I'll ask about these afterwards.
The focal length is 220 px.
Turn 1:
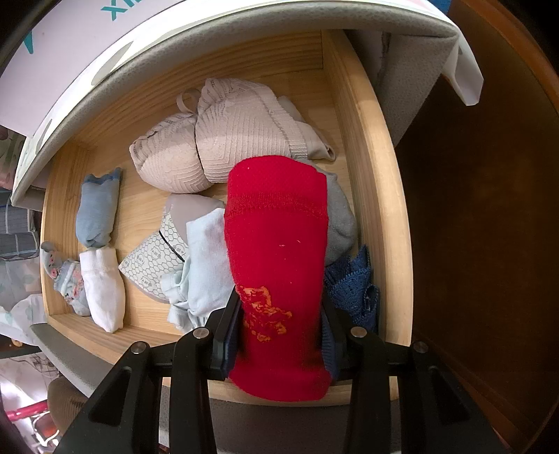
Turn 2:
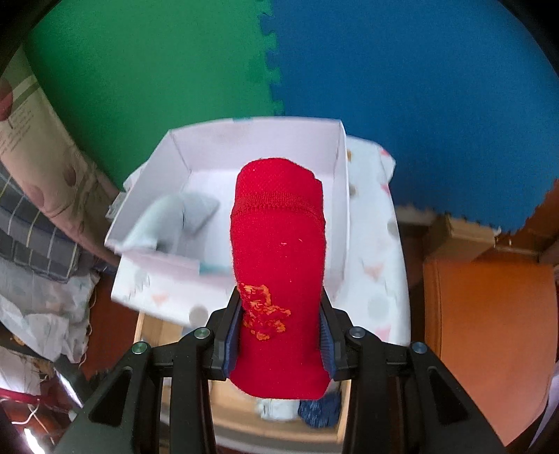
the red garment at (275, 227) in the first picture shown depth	8.8 cm.
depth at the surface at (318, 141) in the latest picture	30.2 cm.
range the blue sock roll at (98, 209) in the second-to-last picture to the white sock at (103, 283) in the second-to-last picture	9.5 cm.
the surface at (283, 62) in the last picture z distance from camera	29.2 cm.
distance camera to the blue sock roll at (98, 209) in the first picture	20.3 cm.
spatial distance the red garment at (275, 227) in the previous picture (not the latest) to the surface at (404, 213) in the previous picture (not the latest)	6.6 cm.
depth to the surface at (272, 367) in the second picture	8.5 cm.
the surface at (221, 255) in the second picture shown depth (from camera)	31.2 cm.
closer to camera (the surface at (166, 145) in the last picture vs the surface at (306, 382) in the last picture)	The surface at (306, 382) in the last picture.
